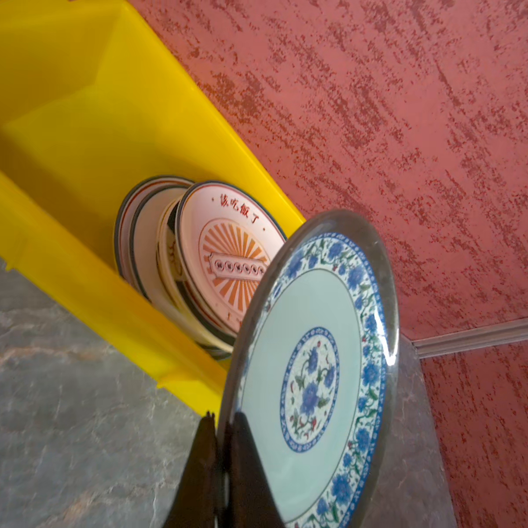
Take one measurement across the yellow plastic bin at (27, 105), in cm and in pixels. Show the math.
True span ≈ 24.6 cm
Opposite edges: (2, 257), (169, 52)
Apparent span = √((169 − 2)² + (257 − 52)²) = 264 px
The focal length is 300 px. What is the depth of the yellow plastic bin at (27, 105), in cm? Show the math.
Depth = focal length × true span ÷ apparent span = 300 × 24.6 ÷ 264 = 28.0 cm
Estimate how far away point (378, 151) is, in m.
0.384
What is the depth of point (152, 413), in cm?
26.9
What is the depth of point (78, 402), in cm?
23.5
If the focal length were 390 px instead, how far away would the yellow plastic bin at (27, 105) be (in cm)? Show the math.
Depth = focal length × true span ÷ apparent span = 390 × 24.6 ÷ 264 = 36.3 cm
